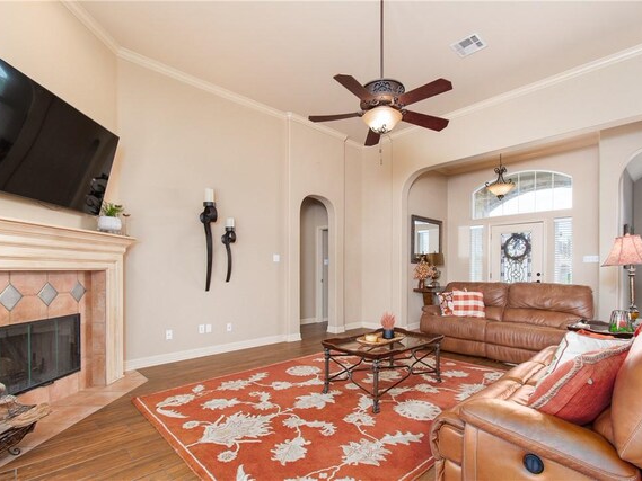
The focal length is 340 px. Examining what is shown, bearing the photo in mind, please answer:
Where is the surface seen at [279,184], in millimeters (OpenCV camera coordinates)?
(-633, -870, 5257)

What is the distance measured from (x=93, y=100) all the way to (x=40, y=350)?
235 centimetres

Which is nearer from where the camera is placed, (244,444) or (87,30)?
(244,444)

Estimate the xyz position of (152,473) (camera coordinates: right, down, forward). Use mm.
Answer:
(-950, 1325, 1955)

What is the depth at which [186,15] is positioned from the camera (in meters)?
3.21

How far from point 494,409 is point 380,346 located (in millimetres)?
1659

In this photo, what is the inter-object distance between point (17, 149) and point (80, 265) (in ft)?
3.51

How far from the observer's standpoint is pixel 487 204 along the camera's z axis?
23.1ft

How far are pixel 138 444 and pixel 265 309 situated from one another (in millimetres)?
2815

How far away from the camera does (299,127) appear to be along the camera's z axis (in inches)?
215

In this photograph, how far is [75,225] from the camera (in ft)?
10.5

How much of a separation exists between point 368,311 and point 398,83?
14.6 ft

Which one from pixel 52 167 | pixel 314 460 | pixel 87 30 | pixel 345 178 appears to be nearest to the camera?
pixel 314 460

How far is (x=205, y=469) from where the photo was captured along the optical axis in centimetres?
196

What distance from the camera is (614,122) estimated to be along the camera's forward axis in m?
3.67

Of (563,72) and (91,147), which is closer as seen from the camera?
(91,147)

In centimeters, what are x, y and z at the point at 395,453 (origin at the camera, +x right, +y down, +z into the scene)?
(46, 131, 208)

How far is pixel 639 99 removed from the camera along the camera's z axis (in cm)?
349

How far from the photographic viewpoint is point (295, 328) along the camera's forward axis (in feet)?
17.3

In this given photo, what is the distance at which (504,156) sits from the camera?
6.48 m

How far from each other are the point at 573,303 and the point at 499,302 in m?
0.85

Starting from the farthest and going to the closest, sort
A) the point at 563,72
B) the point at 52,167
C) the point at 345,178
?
the point at 345,178 > the point at 563,72 > the point at 52,167
